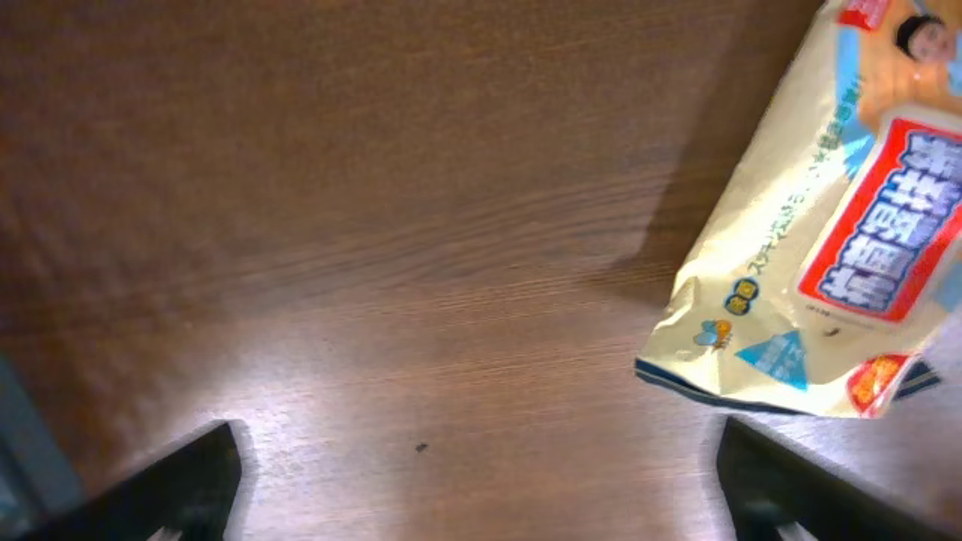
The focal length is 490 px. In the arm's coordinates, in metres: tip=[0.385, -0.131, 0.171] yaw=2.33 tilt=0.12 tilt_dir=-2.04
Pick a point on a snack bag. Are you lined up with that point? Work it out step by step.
Snack bag: at (816, 293)
Spot straight below the gripper: (494, 222)
Offset right in the picture ≈ 0.150 m
Offset up in the picture ≈ -0.020 m
Picture right, in the arm's axes = (cos(yaw), sin(yaw)) = (cos(2.33), sin(2.33)) = (-0.688, 0.725)
Picture up, in the arm's axes = (-sin(yaw), cos(yaw)) = (-0.725, -0.688)
Move = offset right * picture right + offset up * picture up = 0.150 * (-0.688, 0.725) + (-0.020) * (-0.725, -0.688) = (-0.089, 0.123) m
New position = tip + move = (0.385, -0.131) + (-0.089, 0.123) = (0.296, -0.008) m
Length of the move = sqrt((-0.089)^2 + 0.123^2) = 0.152 m
Lined up (within 0.02 m)? 0.152 >= 0.02, so no
